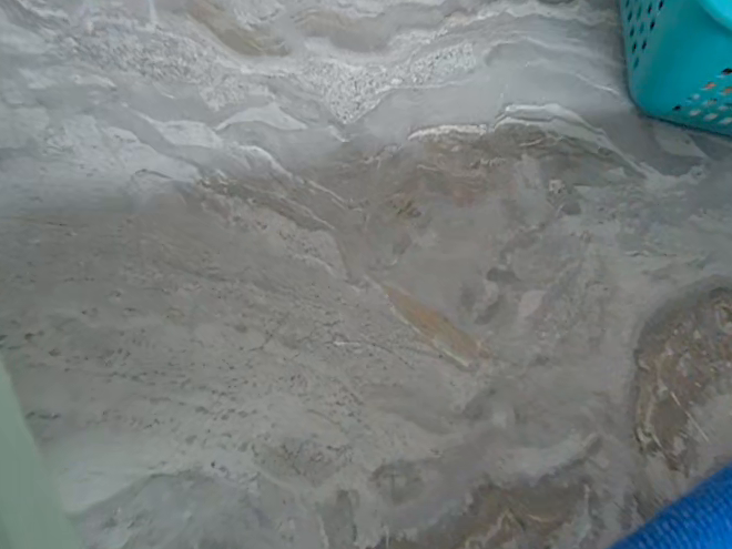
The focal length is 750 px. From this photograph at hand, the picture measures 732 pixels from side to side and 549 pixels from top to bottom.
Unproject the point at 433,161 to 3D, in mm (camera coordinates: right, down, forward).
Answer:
(34, -50, 352)

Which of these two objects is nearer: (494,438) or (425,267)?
(494,438)

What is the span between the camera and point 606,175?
371mm

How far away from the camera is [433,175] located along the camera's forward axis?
0.35 meters

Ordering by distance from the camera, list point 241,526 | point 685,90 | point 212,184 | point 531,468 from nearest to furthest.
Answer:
point 241,526 < point 531,468 < point 212,184 < point 685,90

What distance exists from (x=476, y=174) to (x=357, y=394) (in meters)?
0.12

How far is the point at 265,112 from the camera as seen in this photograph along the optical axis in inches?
13.54

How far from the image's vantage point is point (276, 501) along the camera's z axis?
0.921 ft

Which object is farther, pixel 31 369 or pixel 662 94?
pixel 662 94

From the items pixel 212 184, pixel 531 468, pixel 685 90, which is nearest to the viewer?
pixel 531 468

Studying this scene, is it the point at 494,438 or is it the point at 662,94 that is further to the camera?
the point at 662,94

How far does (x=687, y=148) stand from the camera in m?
0.39

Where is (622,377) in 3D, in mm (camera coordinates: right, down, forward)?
(119, 45, 328)

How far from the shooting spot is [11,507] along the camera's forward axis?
0.19 metres

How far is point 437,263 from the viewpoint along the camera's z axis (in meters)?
0.33

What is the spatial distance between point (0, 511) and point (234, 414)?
10.7cm

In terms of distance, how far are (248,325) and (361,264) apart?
0.05 metres

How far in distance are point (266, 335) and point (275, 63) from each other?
123 millimetres

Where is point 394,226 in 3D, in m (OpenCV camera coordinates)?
(0.015, -0.020, 0.334)

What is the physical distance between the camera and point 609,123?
38.5 centimetres

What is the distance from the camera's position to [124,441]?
0.28 metres

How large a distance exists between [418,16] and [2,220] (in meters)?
0.21
